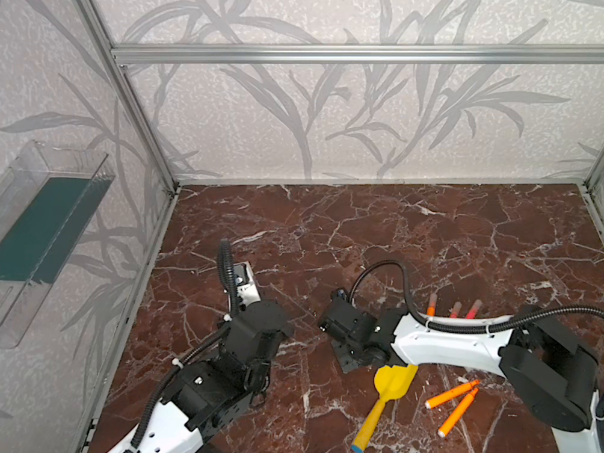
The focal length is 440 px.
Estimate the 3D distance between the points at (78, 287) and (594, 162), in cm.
129.1
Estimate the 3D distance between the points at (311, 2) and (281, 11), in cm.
6.6
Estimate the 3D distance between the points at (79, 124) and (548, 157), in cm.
114.2
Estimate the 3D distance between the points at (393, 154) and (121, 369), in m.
0.816
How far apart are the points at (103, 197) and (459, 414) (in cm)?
75.6
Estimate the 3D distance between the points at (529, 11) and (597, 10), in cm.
14.1
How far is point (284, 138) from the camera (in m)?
1.167
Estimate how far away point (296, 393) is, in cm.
87.5
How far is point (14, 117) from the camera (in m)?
0.730
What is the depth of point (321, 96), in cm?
107.2
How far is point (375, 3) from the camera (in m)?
0.910
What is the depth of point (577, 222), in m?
1.161
